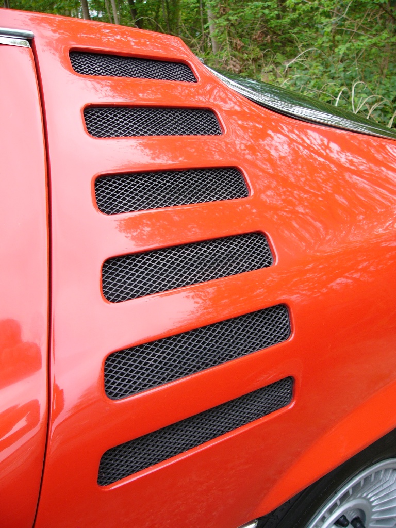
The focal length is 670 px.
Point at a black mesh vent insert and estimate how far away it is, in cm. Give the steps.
Location: (193, 431)
Opposite edges: (99, 472), (291, 389)
Apparent span = √((291 - 99)² + (472 - 389)²) = 209 px
Physical span ≈ 30.0 cm
Depth = focal length × physical span / apparent span = 670 × 30.0 / 209 = 96.2 cm
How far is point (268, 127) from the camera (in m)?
1.06
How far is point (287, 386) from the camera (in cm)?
100.2
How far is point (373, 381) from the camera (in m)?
1.05
